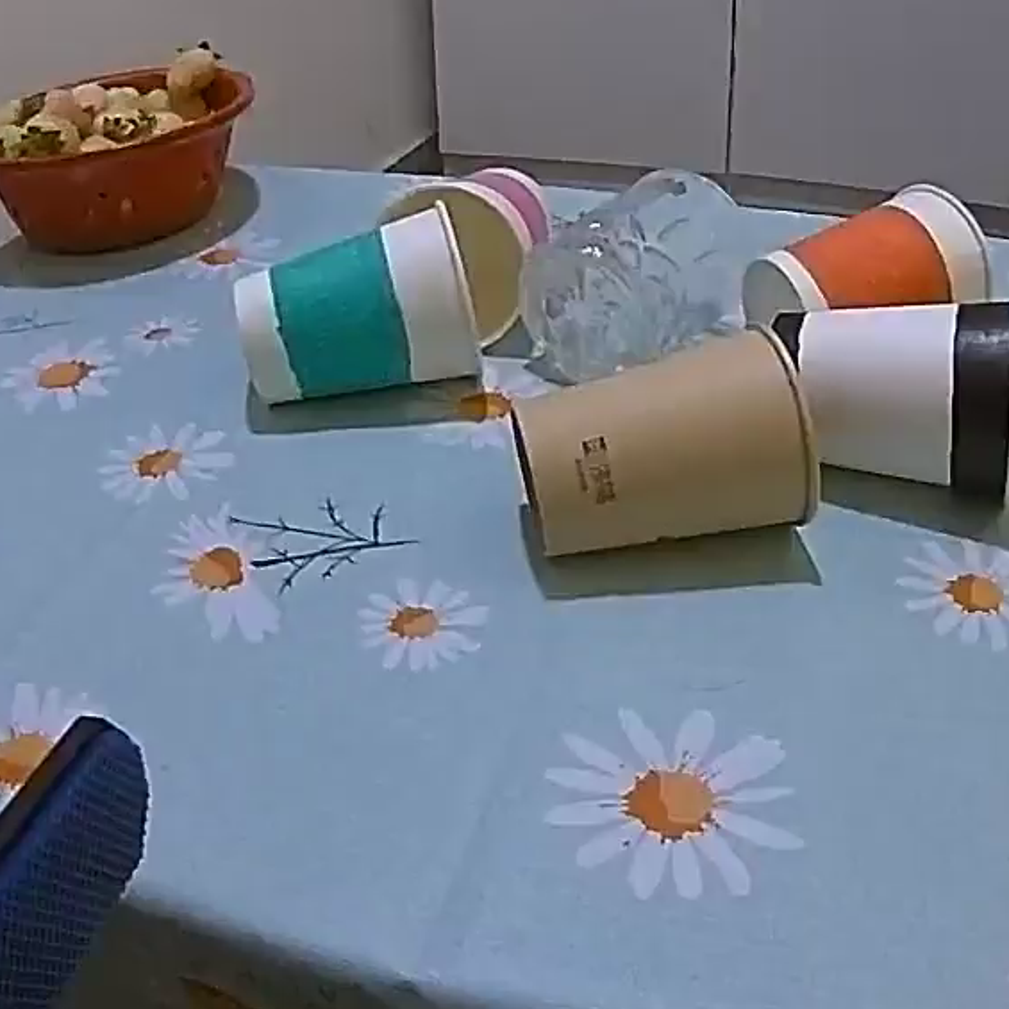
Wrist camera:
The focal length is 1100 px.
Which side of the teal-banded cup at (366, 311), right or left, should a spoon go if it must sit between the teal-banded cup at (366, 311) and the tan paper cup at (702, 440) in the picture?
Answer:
right
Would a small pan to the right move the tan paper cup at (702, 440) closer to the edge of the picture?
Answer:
no
